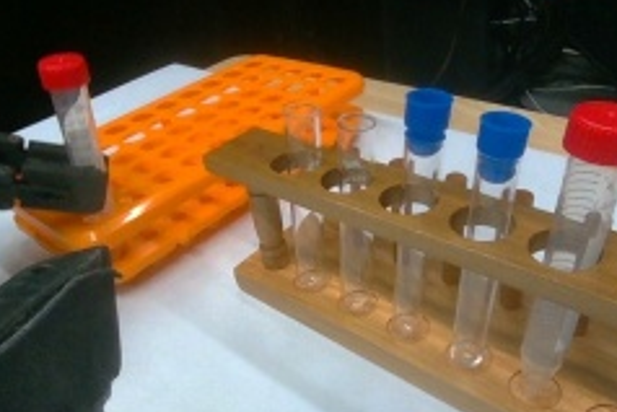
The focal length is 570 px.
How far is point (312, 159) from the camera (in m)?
0.241
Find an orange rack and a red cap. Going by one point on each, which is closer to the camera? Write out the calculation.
Orange rack: at (172, 200), depth ≈ 31.9 cm
Red cap: at (607, 128), depth ≈ 14.8 cm
Compare the depths: 14.8 < 31.9
Closer to the camera: red cap
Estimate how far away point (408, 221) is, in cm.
20.4
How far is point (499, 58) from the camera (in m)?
1.723
